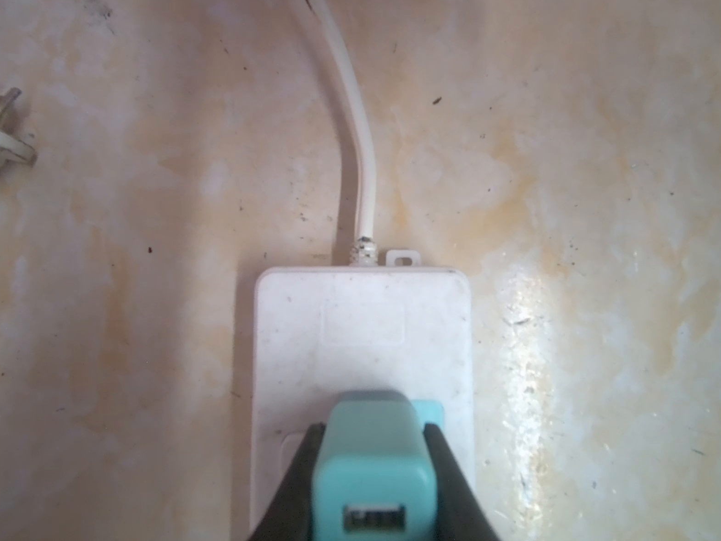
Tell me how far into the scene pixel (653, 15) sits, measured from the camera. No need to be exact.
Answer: 6 in
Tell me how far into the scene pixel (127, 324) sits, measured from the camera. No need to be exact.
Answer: 6 in
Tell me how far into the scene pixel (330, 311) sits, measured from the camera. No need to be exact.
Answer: 4 in
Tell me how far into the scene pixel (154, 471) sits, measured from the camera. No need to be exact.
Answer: 5 in
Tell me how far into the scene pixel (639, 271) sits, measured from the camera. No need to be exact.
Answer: 5 in
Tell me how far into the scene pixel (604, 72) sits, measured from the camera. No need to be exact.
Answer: 6 in
